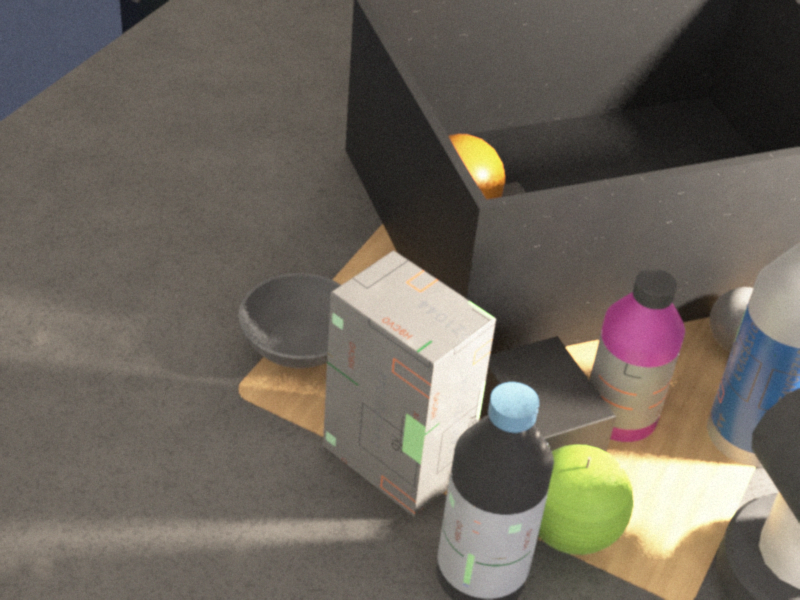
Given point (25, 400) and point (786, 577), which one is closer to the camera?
point (786, 577)

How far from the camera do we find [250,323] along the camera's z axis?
1.100 m

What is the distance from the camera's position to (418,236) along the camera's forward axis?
1.139 metres

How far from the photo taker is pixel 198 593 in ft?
3.074

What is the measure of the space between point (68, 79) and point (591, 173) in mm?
527

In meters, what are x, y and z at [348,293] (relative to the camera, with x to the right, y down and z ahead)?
(-0.035, -0.004, 0.926)

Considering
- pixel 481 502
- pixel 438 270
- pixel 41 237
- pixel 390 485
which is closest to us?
pixel 481 502

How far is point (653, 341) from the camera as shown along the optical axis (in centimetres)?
99.3

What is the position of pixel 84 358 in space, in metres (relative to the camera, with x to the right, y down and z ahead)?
(-0.252, 0.047, 1.088)

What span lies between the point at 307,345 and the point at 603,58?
1.453 ft

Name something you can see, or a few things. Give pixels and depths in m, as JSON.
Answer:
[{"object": "bottle", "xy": [495, 500], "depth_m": 0.860}]

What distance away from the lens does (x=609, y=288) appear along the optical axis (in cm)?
110.2

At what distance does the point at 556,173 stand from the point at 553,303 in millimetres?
244

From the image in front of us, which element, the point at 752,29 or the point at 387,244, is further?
the point at 752,29

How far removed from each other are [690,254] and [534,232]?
157mm

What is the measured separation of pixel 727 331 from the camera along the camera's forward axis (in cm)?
111.2

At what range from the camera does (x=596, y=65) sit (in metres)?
1.329

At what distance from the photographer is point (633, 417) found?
1.043m
